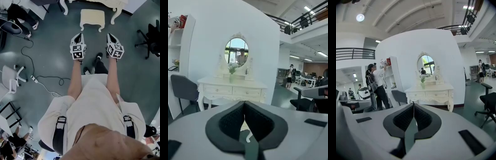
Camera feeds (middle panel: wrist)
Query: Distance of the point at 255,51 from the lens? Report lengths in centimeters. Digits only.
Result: 120.1
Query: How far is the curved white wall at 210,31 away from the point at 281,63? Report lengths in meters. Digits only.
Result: 4.364
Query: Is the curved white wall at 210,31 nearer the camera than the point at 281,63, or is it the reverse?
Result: curved white wall at 210,31
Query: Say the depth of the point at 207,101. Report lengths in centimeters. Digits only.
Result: 132.8
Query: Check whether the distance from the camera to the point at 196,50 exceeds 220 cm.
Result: Nope.
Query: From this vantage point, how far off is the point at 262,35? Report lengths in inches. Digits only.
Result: 45.2
